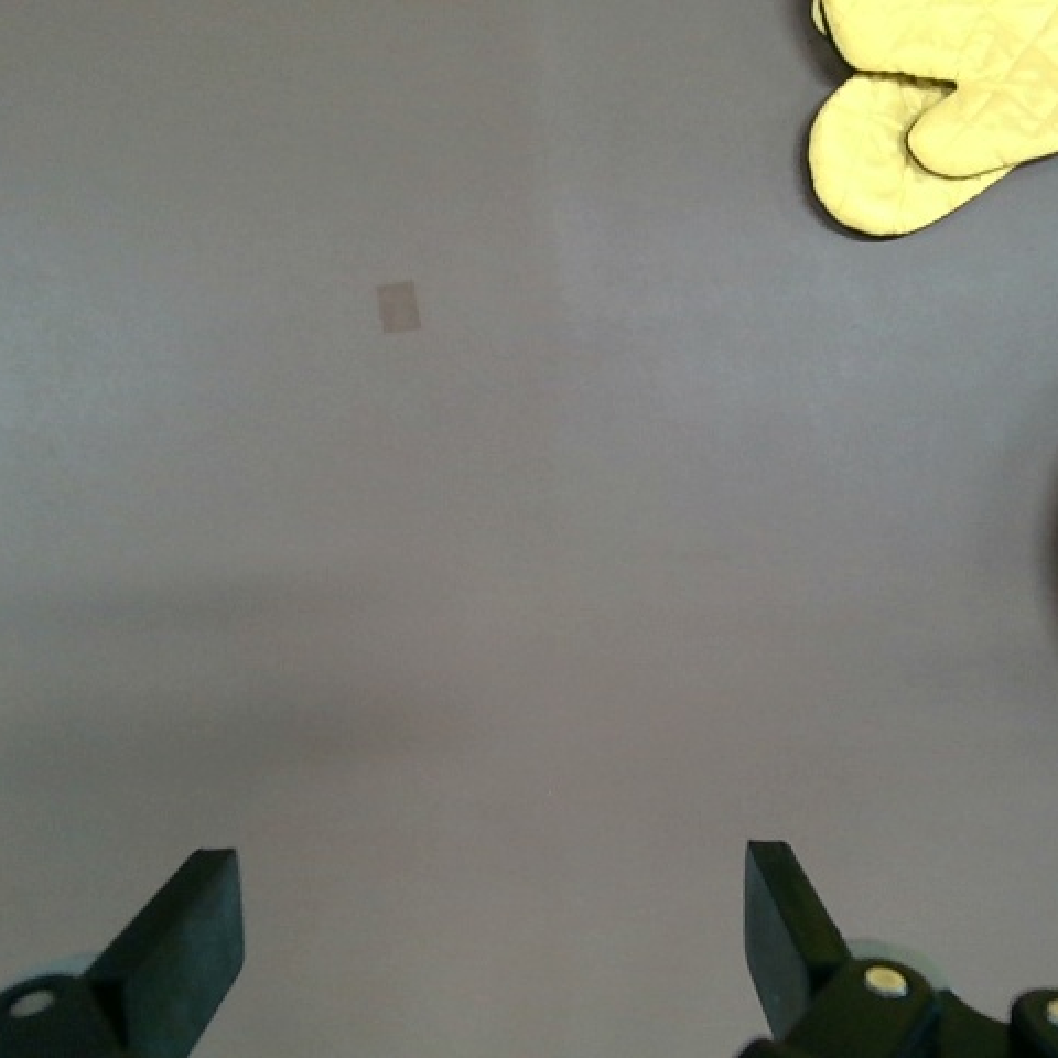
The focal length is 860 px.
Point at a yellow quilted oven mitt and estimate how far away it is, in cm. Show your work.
Pixel: (869, 181)
Edge pixels: (843, 85), (938, 220)
Span in pixels = sqrt((938 - 843)^2 + (220 - 85)^2) = 165 px
Physical span ≈ 10.1 cm
Depth = focal length * physical span / span in pixels = 860 * 10.1 / 165 = 52.6 cm
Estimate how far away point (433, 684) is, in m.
0.563
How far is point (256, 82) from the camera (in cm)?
51.4
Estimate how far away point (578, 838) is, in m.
0.582
